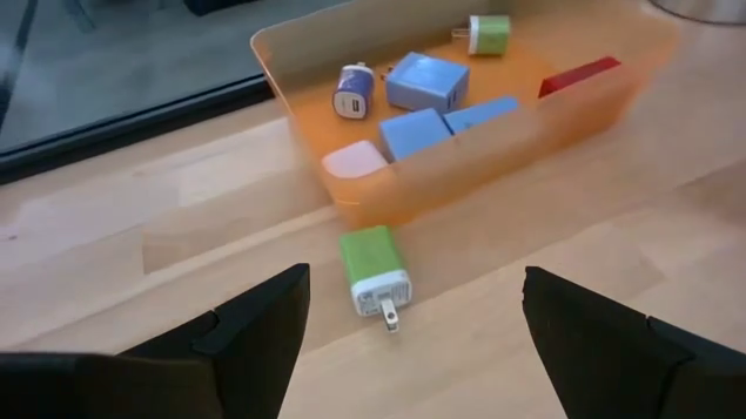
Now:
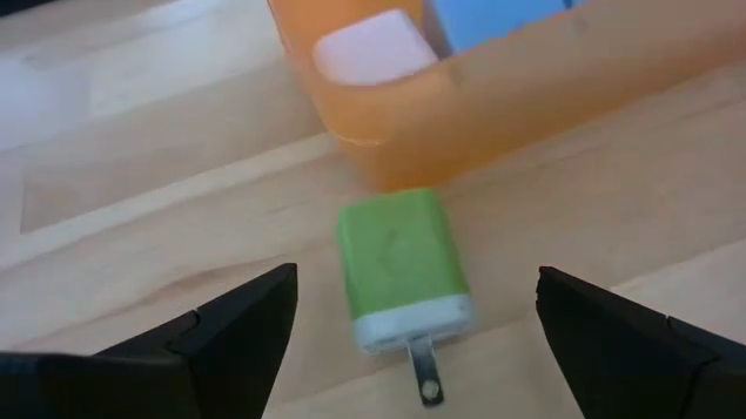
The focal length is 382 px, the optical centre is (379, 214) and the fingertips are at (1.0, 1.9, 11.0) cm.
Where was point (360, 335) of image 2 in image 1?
[353, 294]
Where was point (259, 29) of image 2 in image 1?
[277, 151]
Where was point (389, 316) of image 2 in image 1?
[367, 281]
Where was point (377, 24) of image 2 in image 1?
[355, 147]
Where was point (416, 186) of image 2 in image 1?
[379, 224]
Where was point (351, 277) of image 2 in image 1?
[347, 267]
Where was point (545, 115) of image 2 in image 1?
[444, 189]
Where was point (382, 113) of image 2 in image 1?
[360, 190]
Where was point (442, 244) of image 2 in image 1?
[393, 249]
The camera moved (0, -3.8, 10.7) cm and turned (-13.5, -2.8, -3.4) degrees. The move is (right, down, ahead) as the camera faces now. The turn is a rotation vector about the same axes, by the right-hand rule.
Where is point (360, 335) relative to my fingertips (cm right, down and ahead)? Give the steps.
In image 1: (353, 294)
Lens distortion: small
Without the rotation = (353, 294) rotated by (13.5, 2.8, 3.4) degrees = (370, 202)
Disparity in y = 202 − 335 = -133 px
Pixels from centre = 202 − 214 = -12 px
Depth = (focal length × move down − pixels from centre × move ahead) ÷ disparity = (382 × (-3.8) − (-12) × 10.7) ÷ (-133) = (-1451.6 − (-128.4)) ÷ (-133) = -1323.2 ÷ (-133) = 9.9 cm
Right of the camera = (x − centre x) × depth ÷ focal length = (360 − 379) × 9.9 ÷ 382 = -0.5 cm
Down from the camera = (y − centre y) × depth ÷ focal length = (335 − 214) × 9.9 ÷ 382 = 3.1 cm
From the fingertips = (right, down, depth) − fingertips = (-0.5, 3.1, 9.9) − (1.0, 1.9, 11.0) = (-1.5, 1.2, -1.1) cm
If I closed now, would that point be between the fingertips? yes
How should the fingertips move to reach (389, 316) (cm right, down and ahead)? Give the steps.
In image 1: (367, 281)
Lens distortion: small
Without the rotation = (367, 281) rotated by (13.5, 2.8, 3.4) degrees = (385, 190)
Disparity in y = 190 − 316 = -126 px
Pixels from centre = 190 − 214 = -24 px
Depth = (focal length × move down − pixels from centre × move ahead) ÷ disparity = (382 × (-3.8) − (-24) × 10.7) ÷ (-126) = (-1451.6 − (-256.8)) ÷ (-126) = -1194.8 ÷ (-126) = 9.5 cm
Right of the camera = (x − centre x) × depth ÷ focal length = (389 − 379) × 9.5 ÷ 382 = 0.2 cm
Down from the camera = (y − centre y) × depth ÷ focal length = (316 − 214) × 9.5 ÷ 382 = 2.5 cm
From the fingertips = (right, down, depth) − fingertips = (0.2, 2.5, 9.5) − (1.0, 1.9, 11.0) = (-0.8, 0.6, -1.5) cm
If I closed now, would that point be between the fingertips? yes
